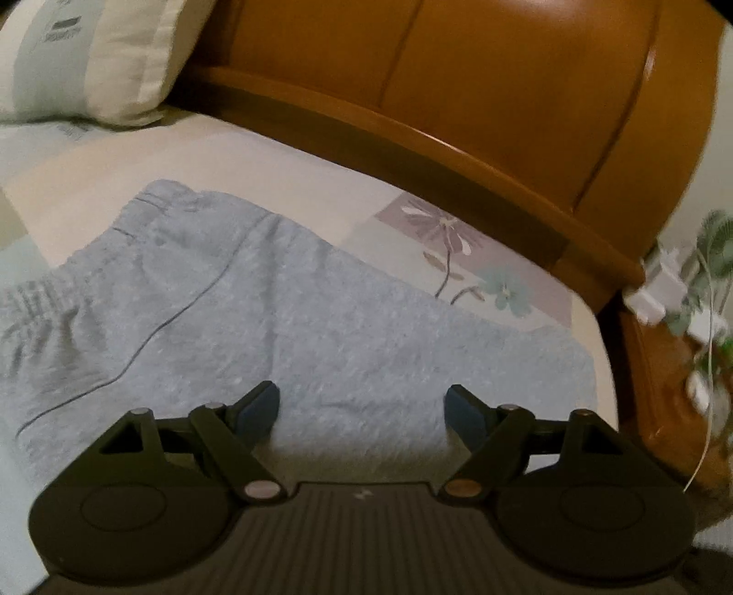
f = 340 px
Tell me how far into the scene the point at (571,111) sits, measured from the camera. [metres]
Approx. 0.266 m.
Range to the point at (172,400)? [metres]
Approx. 0.125 m.
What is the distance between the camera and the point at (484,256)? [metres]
Approx. 0.330 m.
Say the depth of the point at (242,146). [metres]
Approx. 0.356 m.
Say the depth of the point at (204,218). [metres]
Approx. 0.184 m.
